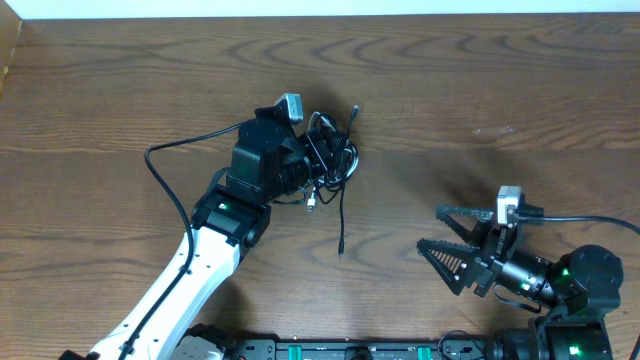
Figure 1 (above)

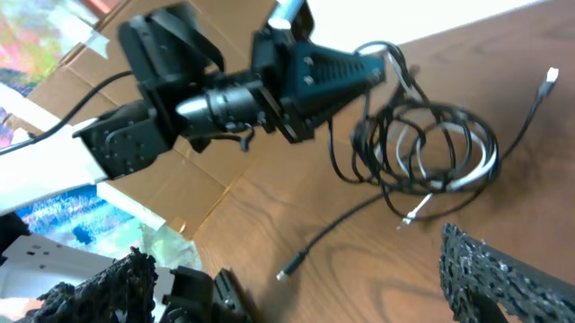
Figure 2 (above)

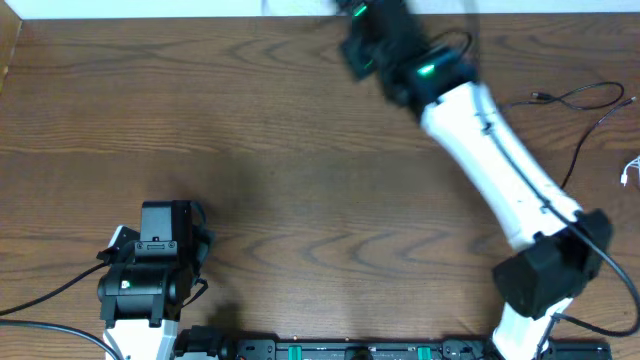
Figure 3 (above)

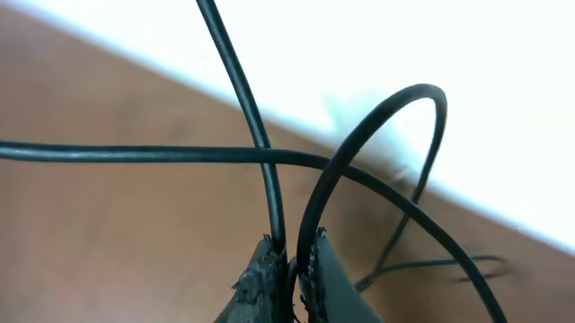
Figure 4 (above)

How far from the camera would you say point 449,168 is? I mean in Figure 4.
~40 cm
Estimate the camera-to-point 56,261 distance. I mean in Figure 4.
~33 cm
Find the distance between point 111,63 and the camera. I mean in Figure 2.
~82 cm
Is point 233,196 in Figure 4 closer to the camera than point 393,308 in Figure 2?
no
